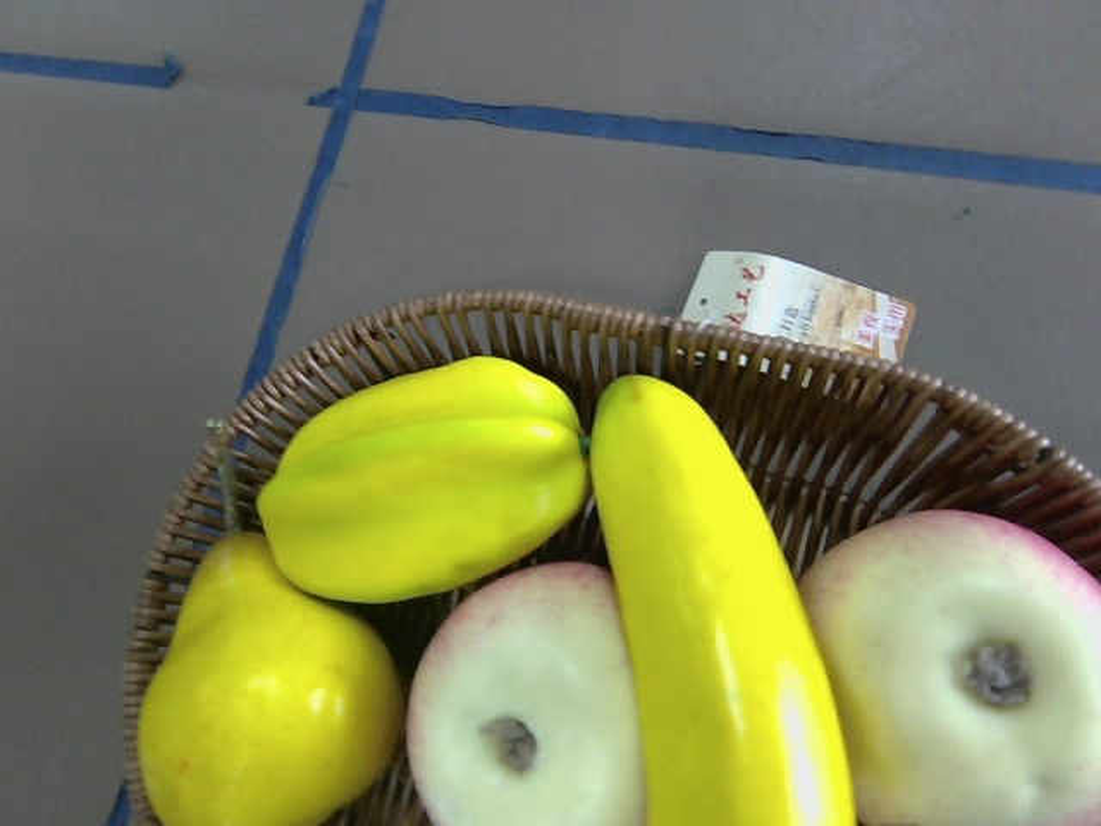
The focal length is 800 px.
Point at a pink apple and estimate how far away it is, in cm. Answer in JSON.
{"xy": [522, 727], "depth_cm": 18.9}
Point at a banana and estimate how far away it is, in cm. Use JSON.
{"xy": [744, 747], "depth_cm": 16.3}
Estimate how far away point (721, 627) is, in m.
0.175
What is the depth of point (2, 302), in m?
0.358
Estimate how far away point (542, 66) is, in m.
0.315
